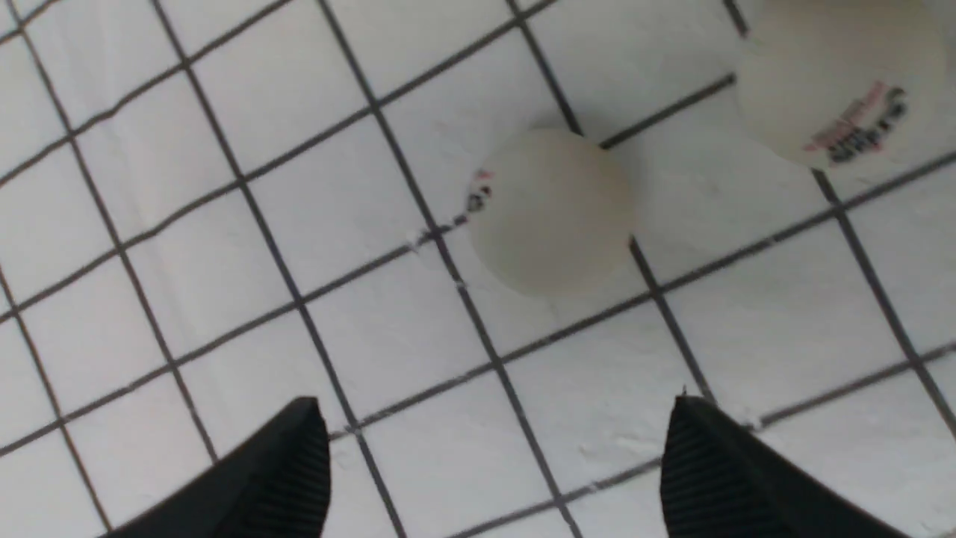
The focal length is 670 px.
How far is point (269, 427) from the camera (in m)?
0.102
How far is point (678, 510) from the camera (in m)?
0.111
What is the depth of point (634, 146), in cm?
17.4
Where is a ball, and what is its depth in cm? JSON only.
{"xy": [549, 187], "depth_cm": 14.5}
